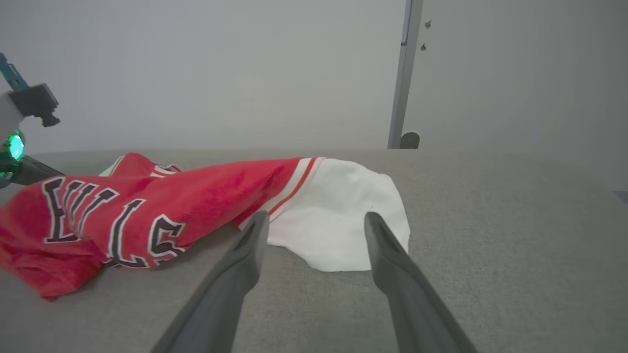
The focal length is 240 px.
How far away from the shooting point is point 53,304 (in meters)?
0.20

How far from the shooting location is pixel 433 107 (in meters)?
0.51

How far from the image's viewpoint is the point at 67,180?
0.19 m

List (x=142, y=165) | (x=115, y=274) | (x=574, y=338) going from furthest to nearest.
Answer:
1. (x=142, y=165)
2. (x=115, y=274)
3. (x=574, y=338)

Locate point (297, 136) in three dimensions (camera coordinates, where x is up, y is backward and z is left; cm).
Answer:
(9.1, -55.0, 3.4)

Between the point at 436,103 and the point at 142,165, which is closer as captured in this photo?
the point at 142,165

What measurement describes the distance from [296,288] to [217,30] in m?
0.45

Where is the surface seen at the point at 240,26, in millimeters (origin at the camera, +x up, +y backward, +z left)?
(261, -419, 125)

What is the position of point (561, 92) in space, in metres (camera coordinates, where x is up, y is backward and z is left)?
(0.162, -0.448, -0.479)

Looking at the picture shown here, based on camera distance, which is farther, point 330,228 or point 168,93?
point 168,93

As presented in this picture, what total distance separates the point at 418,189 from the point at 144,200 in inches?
10.31

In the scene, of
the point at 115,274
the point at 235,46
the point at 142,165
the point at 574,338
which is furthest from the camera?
the point at 235,46

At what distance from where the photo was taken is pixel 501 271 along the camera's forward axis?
0.20 metres

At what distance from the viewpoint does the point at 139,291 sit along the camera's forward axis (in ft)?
0.67

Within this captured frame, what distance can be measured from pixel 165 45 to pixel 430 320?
57.7 centimetres

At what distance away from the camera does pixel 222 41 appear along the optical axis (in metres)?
0.44

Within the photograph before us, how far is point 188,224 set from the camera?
0.18m

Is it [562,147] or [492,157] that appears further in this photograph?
[562,147]

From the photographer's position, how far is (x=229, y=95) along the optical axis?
507 mm

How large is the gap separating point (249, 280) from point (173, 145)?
2.077 feet

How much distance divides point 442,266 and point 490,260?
1.67 inches

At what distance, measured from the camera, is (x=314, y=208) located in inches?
8.64

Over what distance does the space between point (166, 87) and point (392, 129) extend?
1.611 ft
